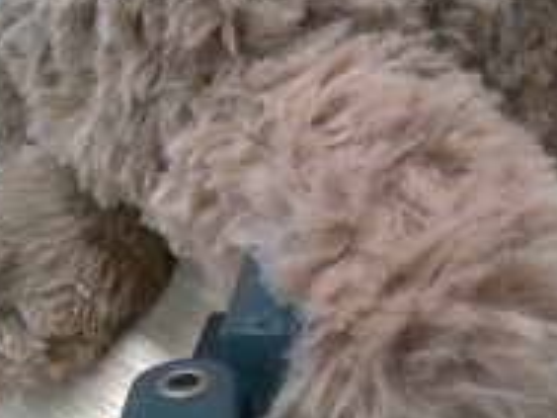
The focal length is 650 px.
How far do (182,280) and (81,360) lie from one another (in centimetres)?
3.4

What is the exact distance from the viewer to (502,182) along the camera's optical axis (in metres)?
0.075

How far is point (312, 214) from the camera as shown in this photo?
3.00 inches

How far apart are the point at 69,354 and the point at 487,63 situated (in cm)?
13.0

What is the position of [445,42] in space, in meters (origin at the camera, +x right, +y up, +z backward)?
(0.026, 0.025, -0.098)

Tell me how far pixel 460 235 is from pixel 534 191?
0.012 meters

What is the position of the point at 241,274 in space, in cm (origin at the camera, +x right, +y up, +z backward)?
(-0.5, -0.9, -8.6)

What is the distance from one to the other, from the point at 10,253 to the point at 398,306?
130 millimetres

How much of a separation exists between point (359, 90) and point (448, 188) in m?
0.019

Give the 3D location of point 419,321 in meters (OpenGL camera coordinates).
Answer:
(0.015, -0.012, -0.066)

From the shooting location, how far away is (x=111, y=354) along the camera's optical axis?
0.182 m

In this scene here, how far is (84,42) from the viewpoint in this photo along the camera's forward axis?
0.363 feet

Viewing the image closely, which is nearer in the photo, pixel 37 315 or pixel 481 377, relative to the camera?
pixel 481 377

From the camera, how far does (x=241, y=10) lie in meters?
0.094

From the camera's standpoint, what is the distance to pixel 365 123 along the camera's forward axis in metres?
0.082

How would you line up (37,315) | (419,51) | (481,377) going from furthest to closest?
(37,315), (419,51), (481,377)

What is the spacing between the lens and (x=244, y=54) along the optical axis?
9.6 cm

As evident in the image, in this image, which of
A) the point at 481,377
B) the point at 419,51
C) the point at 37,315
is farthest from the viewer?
the point at 37,315

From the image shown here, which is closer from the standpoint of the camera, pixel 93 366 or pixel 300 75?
pixel 300 75

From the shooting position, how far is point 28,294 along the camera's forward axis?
0.556ft

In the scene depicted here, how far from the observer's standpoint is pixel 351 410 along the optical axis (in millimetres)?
65

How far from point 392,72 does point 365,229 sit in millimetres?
25
